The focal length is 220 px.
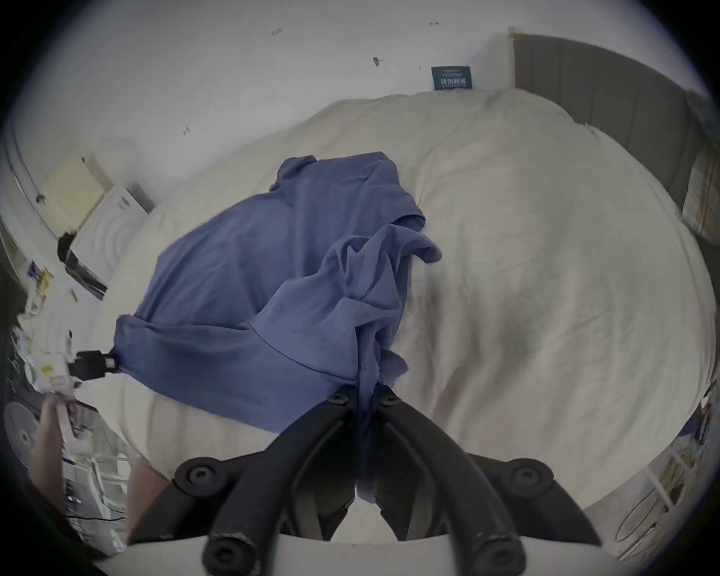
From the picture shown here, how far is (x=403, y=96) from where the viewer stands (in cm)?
65.9

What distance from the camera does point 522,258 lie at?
0.629 ft

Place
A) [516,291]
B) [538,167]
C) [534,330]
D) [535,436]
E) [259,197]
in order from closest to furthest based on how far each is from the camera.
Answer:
[535,436] < [534,330] < [516,291] < [538,167] < [259,197]

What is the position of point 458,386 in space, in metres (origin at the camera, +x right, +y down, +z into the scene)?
(0.078, 0.079, 0.156)

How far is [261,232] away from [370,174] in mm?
184

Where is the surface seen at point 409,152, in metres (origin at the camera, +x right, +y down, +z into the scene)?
(0.086, -0.239, 0.341)

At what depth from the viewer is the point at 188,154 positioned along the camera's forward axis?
852 millimetres

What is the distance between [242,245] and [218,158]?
1047 mm

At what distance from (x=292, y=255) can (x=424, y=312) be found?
0.164 metres

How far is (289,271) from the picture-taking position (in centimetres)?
25.5

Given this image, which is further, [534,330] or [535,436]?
[534,330]

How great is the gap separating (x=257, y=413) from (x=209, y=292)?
0.189 meters

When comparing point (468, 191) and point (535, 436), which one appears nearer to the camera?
point (535, 436)

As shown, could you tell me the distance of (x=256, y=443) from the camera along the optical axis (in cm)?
17.3

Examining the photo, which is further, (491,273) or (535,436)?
(491,273)

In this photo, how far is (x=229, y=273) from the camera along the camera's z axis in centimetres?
28.3

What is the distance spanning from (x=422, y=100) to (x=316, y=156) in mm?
479

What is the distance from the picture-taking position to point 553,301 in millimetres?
159

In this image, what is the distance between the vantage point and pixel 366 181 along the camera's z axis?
29.3 cm

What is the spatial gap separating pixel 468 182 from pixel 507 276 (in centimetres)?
15.5

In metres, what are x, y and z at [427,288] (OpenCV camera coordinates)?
(0.065, 0.000, 0.210)

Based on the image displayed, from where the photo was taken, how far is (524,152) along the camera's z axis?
26.9 centimetres

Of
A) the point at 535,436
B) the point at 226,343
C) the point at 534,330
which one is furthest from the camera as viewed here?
the point at 226,343
